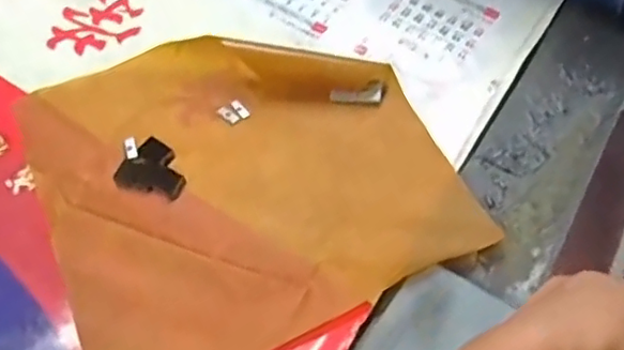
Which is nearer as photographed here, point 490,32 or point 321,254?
point 321,254

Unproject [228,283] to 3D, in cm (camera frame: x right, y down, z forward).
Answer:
(-3.8, 5.0, 31.0)

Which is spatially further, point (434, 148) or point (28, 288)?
point (434, 148)

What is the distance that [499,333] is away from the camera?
187 mm

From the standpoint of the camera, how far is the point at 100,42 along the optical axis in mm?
386

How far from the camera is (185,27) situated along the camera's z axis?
0.391 m

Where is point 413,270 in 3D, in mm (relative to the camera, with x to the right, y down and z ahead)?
(48, 45, 311)

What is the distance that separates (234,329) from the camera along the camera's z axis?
30.0cm

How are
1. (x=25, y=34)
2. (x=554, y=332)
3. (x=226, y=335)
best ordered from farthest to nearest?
(x=25, y=34), (x=226, y=335), (x=554, y=332)

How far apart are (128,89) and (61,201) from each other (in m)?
0.074

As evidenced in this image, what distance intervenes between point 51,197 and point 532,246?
239mm

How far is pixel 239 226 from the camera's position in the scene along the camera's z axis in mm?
325

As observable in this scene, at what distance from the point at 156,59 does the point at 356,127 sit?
0.389 ft

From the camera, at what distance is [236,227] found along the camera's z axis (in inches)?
12.79

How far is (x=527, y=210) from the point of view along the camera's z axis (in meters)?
0.339

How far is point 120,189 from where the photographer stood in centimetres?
33.6

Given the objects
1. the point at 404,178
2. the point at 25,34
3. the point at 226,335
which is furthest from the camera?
the point at 25,34

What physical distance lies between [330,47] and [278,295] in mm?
156

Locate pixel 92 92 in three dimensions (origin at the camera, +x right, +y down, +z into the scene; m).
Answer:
(-0.119, -0.045, 0.365)

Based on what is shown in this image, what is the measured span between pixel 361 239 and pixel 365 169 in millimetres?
42

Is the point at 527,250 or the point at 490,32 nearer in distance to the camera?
the point at 527,250

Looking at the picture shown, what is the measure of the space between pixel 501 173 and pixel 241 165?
0.138 meters

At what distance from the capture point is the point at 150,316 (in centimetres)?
30.0
